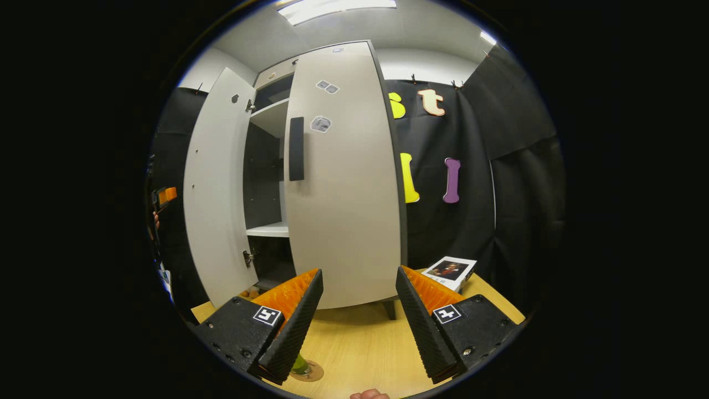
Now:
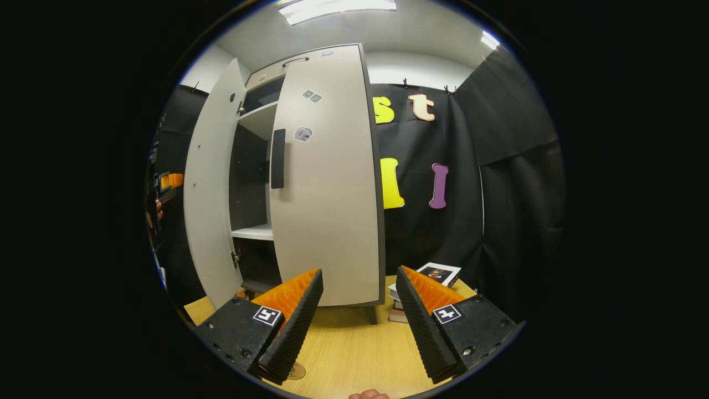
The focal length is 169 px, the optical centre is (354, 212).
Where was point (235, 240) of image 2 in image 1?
[249, 239]
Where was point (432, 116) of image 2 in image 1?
[442, 111]
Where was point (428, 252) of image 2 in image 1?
[443, 246]
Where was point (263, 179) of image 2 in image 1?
[277, 177]
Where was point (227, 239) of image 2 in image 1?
[241, 237]
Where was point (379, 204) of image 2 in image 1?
[400, 197]
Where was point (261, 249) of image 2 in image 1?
[276, 246]
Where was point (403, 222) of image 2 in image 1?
[418, 217]
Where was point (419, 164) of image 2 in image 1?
[432, 159]
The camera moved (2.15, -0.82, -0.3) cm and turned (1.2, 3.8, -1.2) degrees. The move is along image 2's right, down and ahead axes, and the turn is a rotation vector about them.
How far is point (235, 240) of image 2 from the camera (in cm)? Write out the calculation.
In image 1: (249, 239)
Lens distortion: too large to triangulate
Estimated depth ≈ 52.1 cm
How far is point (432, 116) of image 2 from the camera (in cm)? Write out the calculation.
In image 1: (442, 111)
Lens distortion: too large to triangulate
Estimated depth ≈ 77.3 cm
